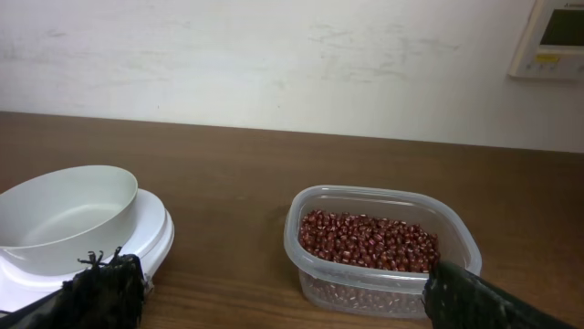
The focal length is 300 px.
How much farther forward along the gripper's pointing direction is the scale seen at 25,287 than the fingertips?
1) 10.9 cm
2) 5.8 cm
1)
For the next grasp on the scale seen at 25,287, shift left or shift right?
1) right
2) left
2)
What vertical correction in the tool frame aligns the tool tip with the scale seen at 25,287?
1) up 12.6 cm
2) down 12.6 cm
2)
